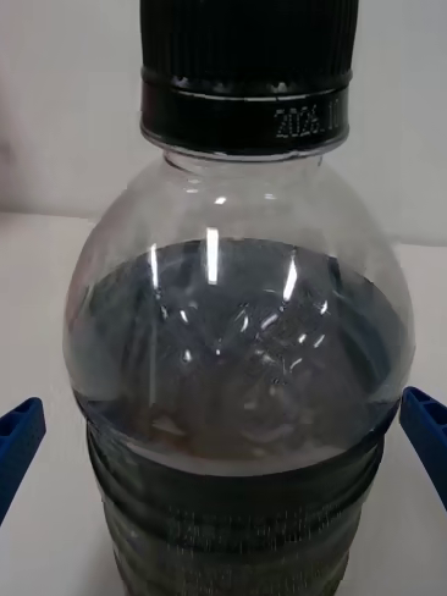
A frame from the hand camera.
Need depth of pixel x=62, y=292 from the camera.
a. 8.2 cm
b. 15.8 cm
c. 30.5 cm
c
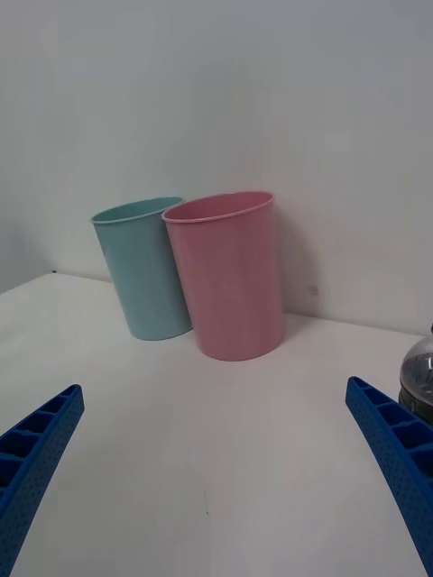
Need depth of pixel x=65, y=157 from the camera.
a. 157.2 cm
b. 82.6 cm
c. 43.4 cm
b
